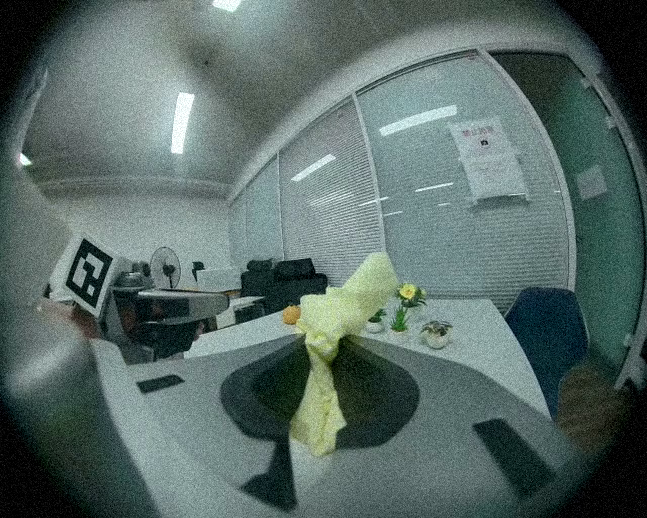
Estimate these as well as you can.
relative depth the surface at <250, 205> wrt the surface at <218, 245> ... -2 feet
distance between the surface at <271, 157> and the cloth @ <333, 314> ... 8 feet
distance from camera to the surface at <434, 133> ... 2 feet
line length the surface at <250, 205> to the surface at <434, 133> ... 8 feet
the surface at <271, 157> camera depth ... 6 feet
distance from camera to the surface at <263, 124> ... 6 feet
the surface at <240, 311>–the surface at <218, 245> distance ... 8 feet
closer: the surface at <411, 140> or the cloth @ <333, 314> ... The cloth @ <333, 314>
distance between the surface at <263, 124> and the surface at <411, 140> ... 8 feet
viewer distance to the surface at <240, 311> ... 4 feet
